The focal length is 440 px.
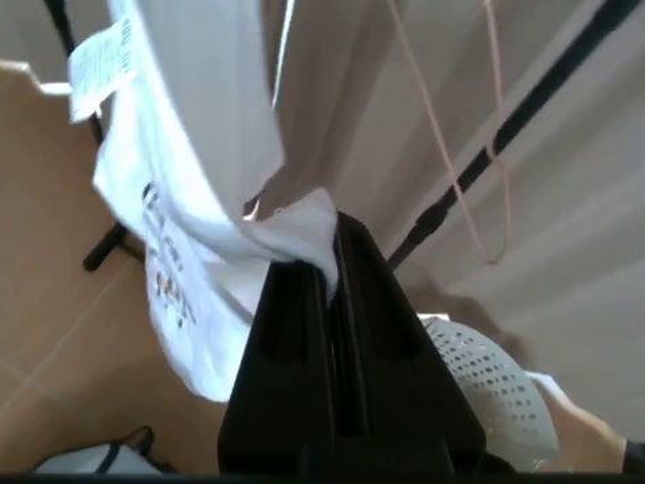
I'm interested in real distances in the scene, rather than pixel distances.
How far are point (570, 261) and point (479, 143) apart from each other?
1.256 feet

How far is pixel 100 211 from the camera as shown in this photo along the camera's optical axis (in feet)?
4.81

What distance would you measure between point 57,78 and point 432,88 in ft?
4.57

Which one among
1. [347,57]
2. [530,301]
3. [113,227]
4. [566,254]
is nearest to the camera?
[347,57]

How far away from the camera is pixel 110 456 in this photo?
0.94 m

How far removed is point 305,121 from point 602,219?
25.74 inches

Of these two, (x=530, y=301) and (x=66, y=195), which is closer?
(x=530, y=301)

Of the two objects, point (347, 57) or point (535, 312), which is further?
point (535, 312)

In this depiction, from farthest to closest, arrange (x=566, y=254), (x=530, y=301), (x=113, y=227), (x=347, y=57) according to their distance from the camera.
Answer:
(x=113, y=227) → (x=530, y=301) → (x=566, y=254) → (x=347, y=57)

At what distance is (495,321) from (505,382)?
183mm

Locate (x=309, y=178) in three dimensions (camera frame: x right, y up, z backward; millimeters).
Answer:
(-42, 183, -1262)

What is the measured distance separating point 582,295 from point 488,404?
452mm

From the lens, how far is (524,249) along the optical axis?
1.05 metres

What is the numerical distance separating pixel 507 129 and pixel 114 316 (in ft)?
4.07

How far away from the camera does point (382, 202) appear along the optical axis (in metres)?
1.18

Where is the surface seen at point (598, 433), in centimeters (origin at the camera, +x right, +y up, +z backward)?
(91.6, -63.9, -153.8)

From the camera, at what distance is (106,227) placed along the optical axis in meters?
1.45

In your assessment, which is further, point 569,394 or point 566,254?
point 569,394

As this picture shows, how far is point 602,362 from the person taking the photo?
4.128ft

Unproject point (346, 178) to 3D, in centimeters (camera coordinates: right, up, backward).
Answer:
(5.4, 16.2, -112.6)

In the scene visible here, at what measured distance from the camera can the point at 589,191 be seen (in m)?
0.84

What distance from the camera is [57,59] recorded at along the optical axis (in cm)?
141.2

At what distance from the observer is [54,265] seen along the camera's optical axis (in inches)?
53.34
